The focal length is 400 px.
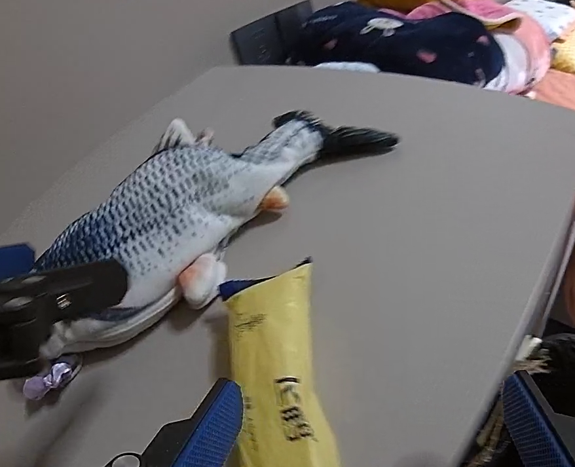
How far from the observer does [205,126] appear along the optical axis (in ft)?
1.27

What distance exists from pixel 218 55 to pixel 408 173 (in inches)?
16.74

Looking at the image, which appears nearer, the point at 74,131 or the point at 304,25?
the point at 74,131

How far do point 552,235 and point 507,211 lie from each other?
29 mm

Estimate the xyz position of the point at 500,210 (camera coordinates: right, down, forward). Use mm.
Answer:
(114, -15, 198)

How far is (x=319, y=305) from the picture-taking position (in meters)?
0.19

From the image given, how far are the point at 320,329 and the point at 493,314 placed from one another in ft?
0.26

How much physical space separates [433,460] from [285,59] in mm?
626

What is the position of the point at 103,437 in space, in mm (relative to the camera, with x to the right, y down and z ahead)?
(-99, 97, 170)

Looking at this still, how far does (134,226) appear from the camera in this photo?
7.90 inches

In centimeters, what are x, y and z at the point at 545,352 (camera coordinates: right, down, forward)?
(15.3, 7.0, 19.7)

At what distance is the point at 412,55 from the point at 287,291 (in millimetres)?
390

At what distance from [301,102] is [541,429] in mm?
339

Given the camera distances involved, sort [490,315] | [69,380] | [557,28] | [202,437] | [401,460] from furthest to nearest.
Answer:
1. [557,28]
2. [69,380]
3. [490,315]
4. [401,460]
5. [202,437]

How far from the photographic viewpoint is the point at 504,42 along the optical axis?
24.04 inches

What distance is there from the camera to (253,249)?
0.762 ft

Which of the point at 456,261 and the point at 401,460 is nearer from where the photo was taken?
the point at 401,460

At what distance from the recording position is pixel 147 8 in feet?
1.46

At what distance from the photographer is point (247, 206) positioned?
230 mm

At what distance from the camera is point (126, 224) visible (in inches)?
7.87

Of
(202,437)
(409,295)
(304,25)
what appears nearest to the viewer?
(202,437)

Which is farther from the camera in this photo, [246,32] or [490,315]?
[246,32]

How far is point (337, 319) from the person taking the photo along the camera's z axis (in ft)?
0.59
